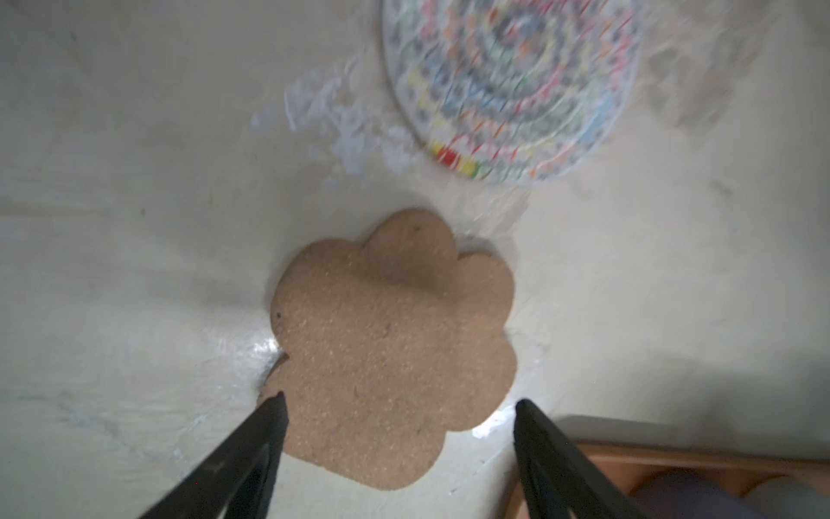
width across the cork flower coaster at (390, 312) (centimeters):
11.7
